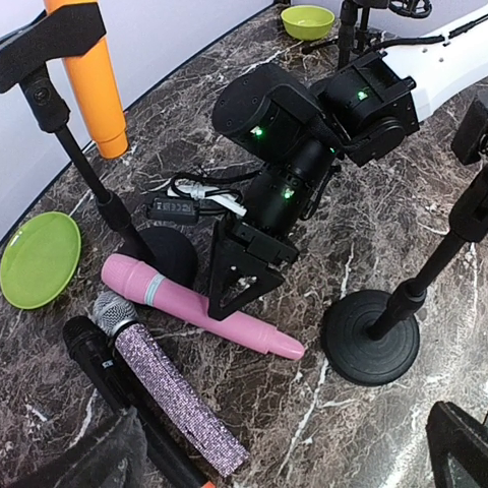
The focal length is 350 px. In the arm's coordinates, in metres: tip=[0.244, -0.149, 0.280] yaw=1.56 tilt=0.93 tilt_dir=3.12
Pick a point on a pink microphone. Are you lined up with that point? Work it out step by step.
Pink microphone: at (135, 280)
Spot straight below the gripper: (285, 426)
Offset right in the image ~ -0.154 m
Offset up in the image ~ 0.141 m
Image right, in the arm's axes = (cos(yaw), sin(yaw)) = (cos(1.56), sin(1.56)) = (0.011, 1.000)
Image up, in the arm's axes = (-sin(yaw), cos(yaw)) = (-1.000, 0.011)
Move = offset right * image right + offset up * image up = -0.154 * (0.011, 1.000) + 0.141 * (-1.000, 0.011) = (-0.143, -0.152) m
Goal = tip + move = (0.244, -0.149) + (-0.143, -0.152) = (0.101, -0.301) m
Length of the move = sqrt((-0.143)**2 + (-0.152)**2) = 0.209 m
Lined up (within 0.02 m)? 0.209 >= 0.02, so no
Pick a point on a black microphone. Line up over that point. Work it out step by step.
Black microphone: at (85, 341)
Spot straight below the gripper: (285, 426)
Offset right in the image ~ -0.214 m
Offset up in the image ~ 0.076 m
Image right, in the arm's axes = (cos(yaw), sin(yaw)) = (cos(1.56), sin(1.56)) = (0.011, 1.000)
Image up, in the arm's axes = (-sin(yaw), cos(yaw)) = (-1.000, 0.011)
Move = offset right * image right + offset up * image up = -0.214 * (0.011, 1.000) + 0.076 * (-1.000, 0.011) = (-0.078, -0.213) m
Goal = tip + move = (0.244, -0.149) + (-0.078, -0.213) = (0.166, -0.362) m
Length of the move = sqrt((-0.078)**2 + (-0.213)**2) = 0.227 m
Already lined up (within 0.02 m)? 0.227 >= 0.02, so no
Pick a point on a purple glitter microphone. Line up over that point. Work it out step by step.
Purple glitter microphone: at (117, 317)
Spot straight below the gripper: (285, 426)
Offset right in the image ~ -0.177 m
Offset up in the image ~ 0.105 m
Image right, in the arm's axes = (cos(yaw), sin(yaw)) = (cos(1.56), sin(1.56)) = (0.011, 1.000)
Image up, in the arm's axes = (-sin(yaw), cos(yaw)) = (-1.000, 0.011)
Move = offset right * image right + offset up * image up = -0.177 * (0.011, 1.000) + 0.105 * (-1.000, 0.011) = (-0.107, -0.176) m
Goal = tip + move = (0.244, -0.149) + (-0.107, -0.176) = (0.137, -0.325) m
Length of the move = sqrt((-0.107)**2 + (-0.176)**2) = 0.206 m
Already lined up (within 0.02 m)? 0.206 >= 0.02, so no
